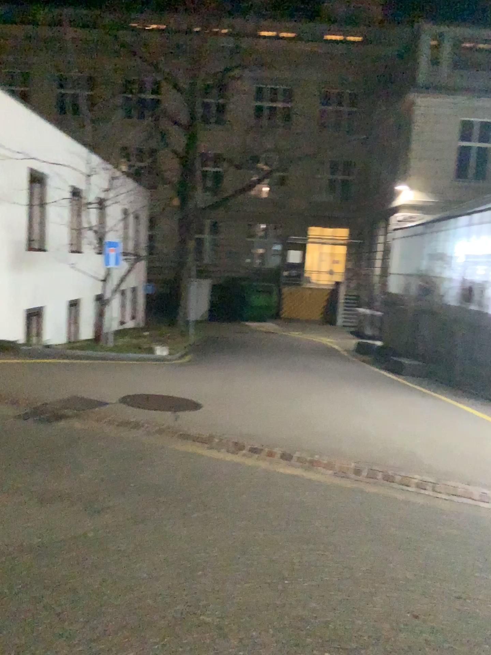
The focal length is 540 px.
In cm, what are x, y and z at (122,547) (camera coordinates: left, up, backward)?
(70, -130, -311)

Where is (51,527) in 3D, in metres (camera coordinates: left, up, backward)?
(1.15, -1.23, -3.24)

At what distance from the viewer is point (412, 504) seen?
4.16 m

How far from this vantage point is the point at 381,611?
2.77 m

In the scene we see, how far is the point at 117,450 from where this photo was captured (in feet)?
15.3

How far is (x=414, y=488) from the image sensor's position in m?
4.47

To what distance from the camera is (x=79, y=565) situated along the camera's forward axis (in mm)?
2883

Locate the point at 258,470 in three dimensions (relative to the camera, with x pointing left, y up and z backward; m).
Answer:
(-0.12, -1.26, -4.56)

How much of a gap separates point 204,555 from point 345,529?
3.42 ft

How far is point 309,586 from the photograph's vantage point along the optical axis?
292 centimetres

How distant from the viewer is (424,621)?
2725 millimetres

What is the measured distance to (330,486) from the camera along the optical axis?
4371mm

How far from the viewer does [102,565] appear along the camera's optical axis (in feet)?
9.54

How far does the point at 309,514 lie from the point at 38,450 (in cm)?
223
